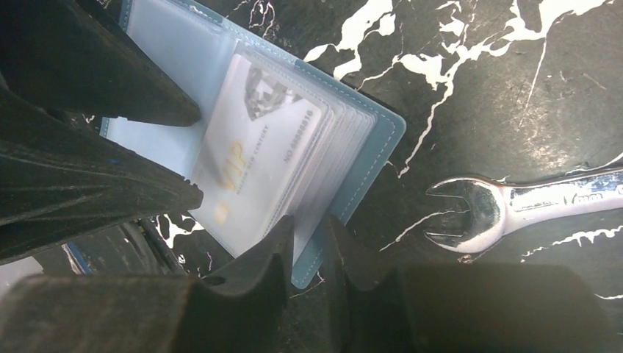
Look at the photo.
Prompt: distance from camera to the spot at pixel 259,288? Use inches. Answer in JSON.
Response: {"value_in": 2.6}

Prompt: distance from camera to the spot at pixel 356,122? Use inches. Answer in JSON.
Response: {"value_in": 5.4}

Prompt: distance from camera to the spot at pixel 49,235? Use inches. Answer in JSON.
Response: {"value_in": 4.5}

